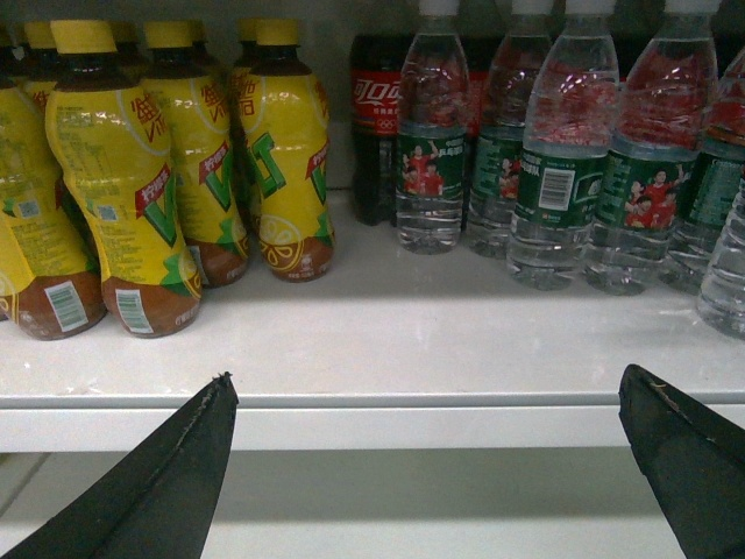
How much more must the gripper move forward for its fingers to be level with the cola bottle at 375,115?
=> ~0.40 m
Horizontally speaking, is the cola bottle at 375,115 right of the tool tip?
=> nope
